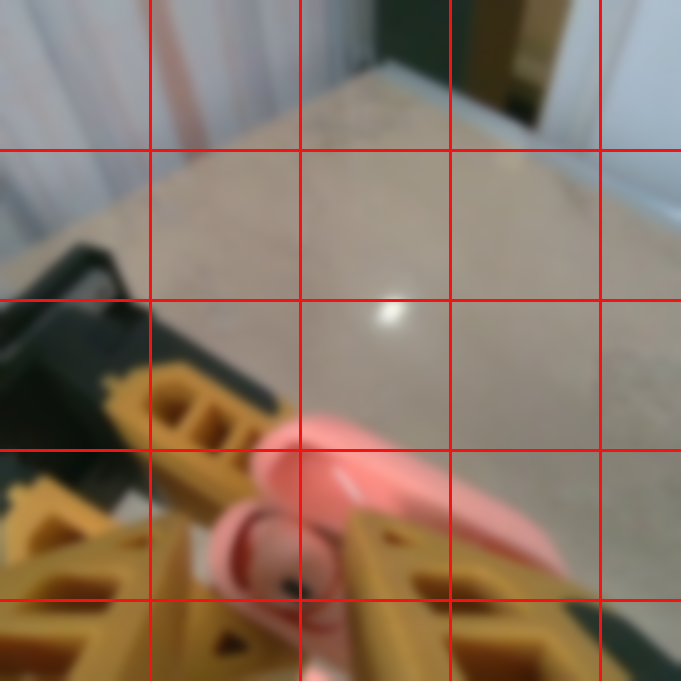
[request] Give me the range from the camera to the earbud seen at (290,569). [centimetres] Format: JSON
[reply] {"result_cm": 10.3}
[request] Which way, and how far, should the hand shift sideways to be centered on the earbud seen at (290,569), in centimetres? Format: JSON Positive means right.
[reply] {"right_cm": 0.4}
